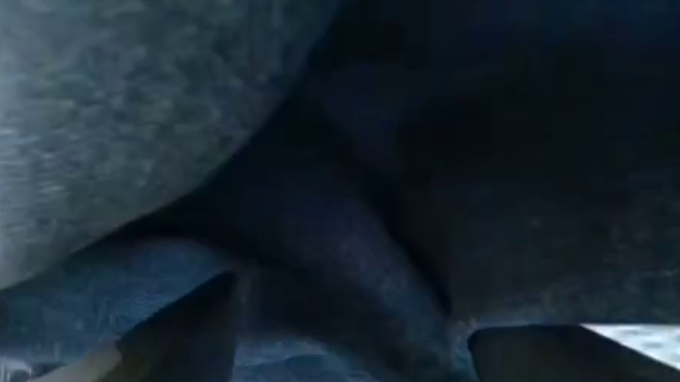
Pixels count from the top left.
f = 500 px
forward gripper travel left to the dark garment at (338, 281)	0.6 cm
